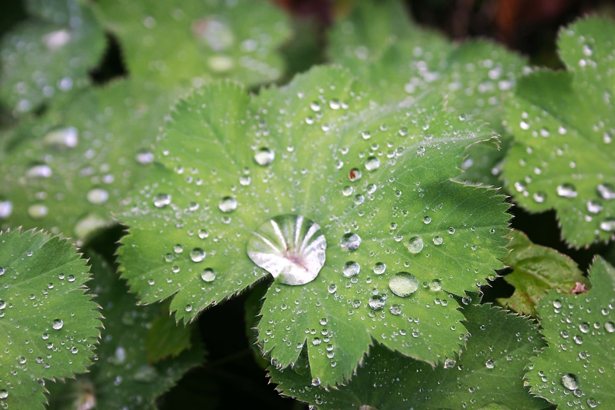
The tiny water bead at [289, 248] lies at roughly 0.115 meters from the camera.
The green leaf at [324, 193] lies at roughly 0.120 meters from the camera.
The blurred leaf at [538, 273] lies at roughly 0.119 meters from the camera.
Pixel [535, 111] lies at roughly 0.133 meters from the camera.
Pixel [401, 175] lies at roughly 0.114 meters from the camera.
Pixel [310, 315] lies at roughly 0.107 meters from the camera.
